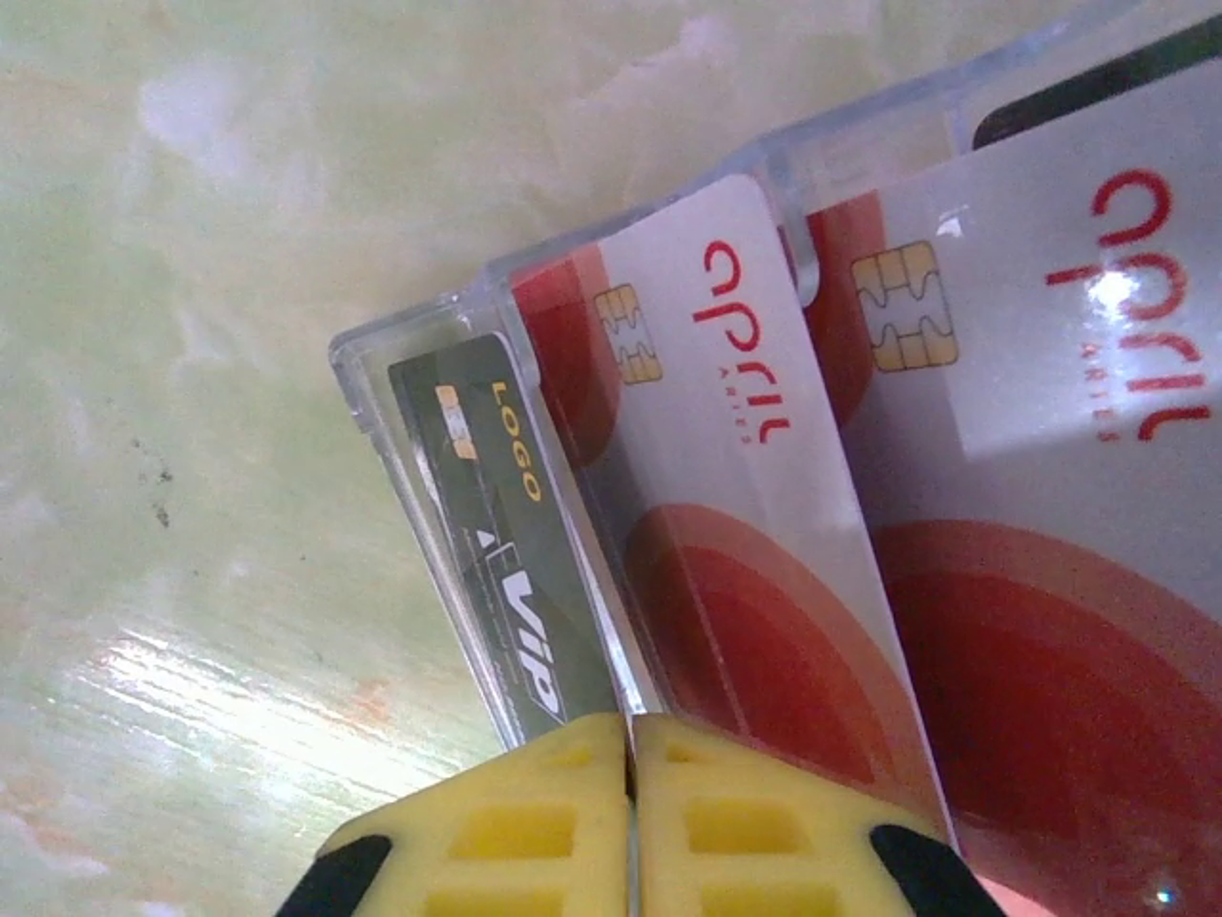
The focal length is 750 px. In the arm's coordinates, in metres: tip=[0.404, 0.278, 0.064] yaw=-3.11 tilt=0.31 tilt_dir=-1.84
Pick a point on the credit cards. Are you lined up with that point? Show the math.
Credit cards: pixel (764, 497)
Spot straight below the gripper: (601, 614)
Gap right in the picture ≈ 0.012 m
Gap up in the picture ≈ 0.035 m
Picture right, in the arm's axes = (cos(yaw), sin(yaw)) = (cos(-3.11), sin(-3.11)) = (-1.000, -0.032)
Picture up, in the arm's axes = (-sin(yaw), cos(yaw)) = (0.032, -1.000)
Move = gap right · picture right + gap up · picture up = 0.012 · (-1.000, -0.032) + 0.035 · (0.032, -1.000) = (-0.011, -0.035) m
New position = tip + move = (0.404, 0.278) + (-0.011, -0.035) = (0.393, 0.243) m
Length of the move = √((-0.011)² + (-0.035)²) = 0.037 m
Lined up (within 0.02 m)? 0.037 ≥ 0.02, so no
